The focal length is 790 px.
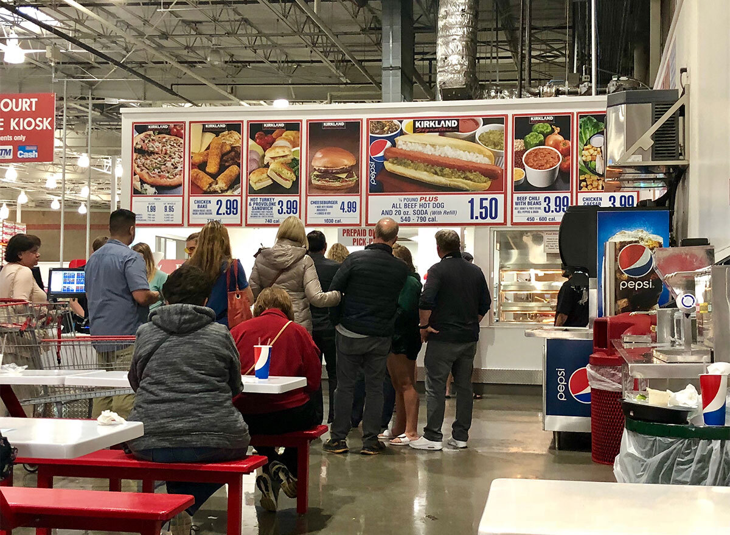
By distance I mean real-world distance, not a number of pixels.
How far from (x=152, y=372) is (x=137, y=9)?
1156 centimetres

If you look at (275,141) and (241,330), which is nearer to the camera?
(241,330)

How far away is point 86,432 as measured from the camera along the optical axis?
2.42 m

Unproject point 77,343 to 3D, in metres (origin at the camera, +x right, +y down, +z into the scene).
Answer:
(-1.44, 0.38, 3.99)

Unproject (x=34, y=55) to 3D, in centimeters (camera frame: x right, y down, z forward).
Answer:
(-643, -412, 1545)

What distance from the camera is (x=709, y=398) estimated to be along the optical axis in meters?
2.36

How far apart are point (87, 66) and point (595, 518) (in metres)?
16.6

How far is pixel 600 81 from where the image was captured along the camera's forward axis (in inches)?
487

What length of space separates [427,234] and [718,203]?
17.5 feet

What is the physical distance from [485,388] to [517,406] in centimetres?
86

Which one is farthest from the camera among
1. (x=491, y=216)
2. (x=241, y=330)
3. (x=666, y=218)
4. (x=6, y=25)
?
(x=6, y=25)

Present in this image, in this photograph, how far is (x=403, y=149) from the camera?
8.30 metres

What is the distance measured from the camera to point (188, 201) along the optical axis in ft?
28.2

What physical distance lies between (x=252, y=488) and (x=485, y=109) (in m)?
4.90

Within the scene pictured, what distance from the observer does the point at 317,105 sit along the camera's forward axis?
847 cm

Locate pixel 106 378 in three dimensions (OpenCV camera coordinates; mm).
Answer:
(-1167, 499, 3582)

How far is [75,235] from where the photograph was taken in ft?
96.5

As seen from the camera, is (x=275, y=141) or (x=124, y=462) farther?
(x=275, y=141)

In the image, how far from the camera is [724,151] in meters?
4.14

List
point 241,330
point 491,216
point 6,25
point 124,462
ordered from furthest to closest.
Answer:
point 6,25 → point 491,216 → point 241,330 → point 124,462

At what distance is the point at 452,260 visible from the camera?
20.3 ft

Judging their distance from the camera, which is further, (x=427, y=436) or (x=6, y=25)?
(x=6, y=25)

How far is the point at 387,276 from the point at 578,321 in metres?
2.22
